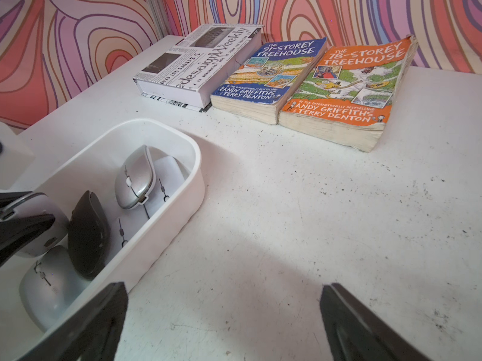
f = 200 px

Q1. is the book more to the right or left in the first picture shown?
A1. right

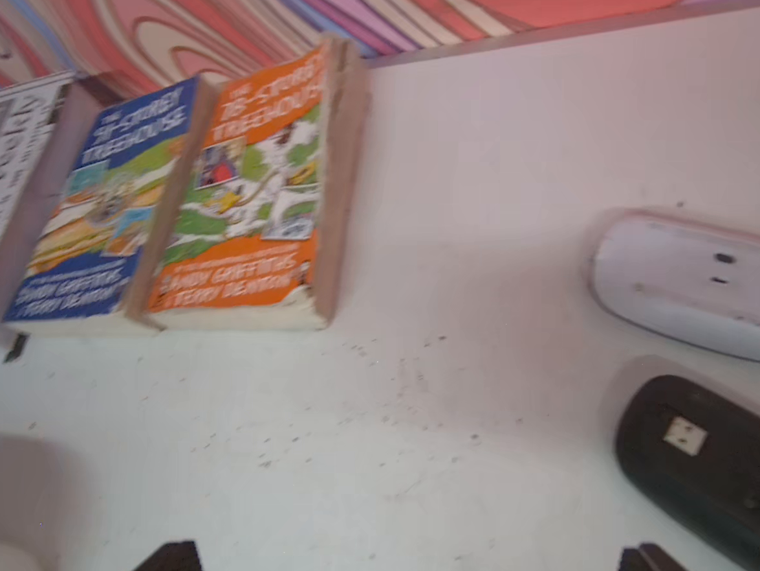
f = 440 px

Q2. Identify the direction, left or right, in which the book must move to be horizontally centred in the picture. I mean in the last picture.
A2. right

